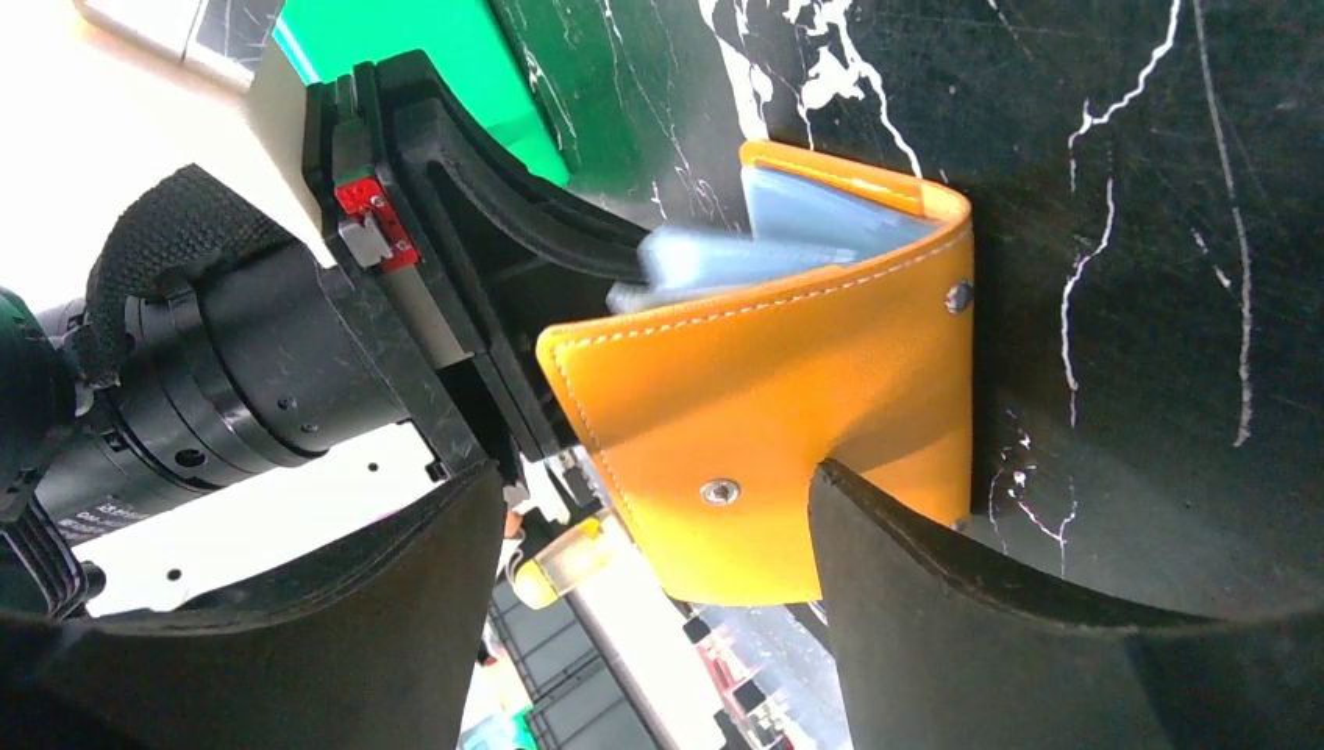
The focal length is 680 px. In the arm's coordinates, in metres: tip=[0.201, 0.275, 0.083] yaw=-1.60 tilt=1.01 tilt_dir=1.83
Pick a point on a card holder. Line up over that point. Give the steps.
Card holder: at (765, 378)
Spot straight below the gripper: (654, 468)
Gap right in the picture ≈ 0.005 m
Gap up in the picture ≈ 0.029 m
Picture right, in the arm's axes = (cos(yaw), sin(yaw)) = (cos(-1.60), sin(-1.60)) = (-0.029, -1.000)
Picture up, in the arm's axes = (-sin(yaw), cos(yaw)) = (1.000, -0.029)
Move = gap right * picture right + gap up * picture up = 0.005 * (-0.029, -1.000) + 0.029 * (1.000, -0.029) = (0.029, -0.006) m
Target = tip + move = (0.201, 0.275) + (0.029, -0.006) = (0.230, 0.269) m
Distance to move = sqrt(0.029^2 + (-0.006)^2) = 0.030 m
Already lined up (within 0.02 m)? 0.030 >= 0.02, so no
